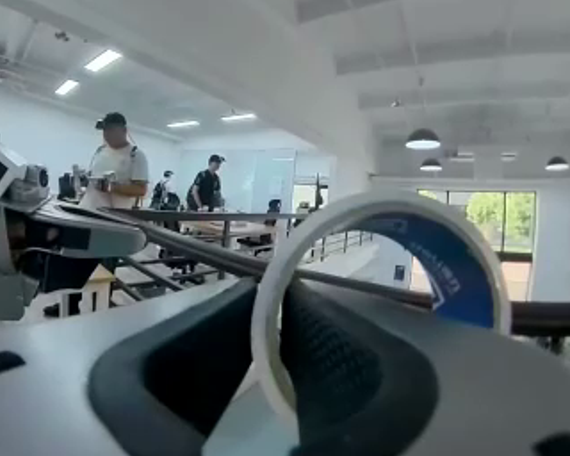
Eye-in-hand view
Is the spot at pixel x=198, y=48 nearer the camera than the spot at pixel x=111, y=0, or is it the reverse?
the spot at pixel x=111, y=0
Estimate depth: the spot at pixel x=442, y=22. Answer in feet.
8.8 ft
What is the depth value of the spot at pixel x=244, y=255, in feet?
3.2 ft
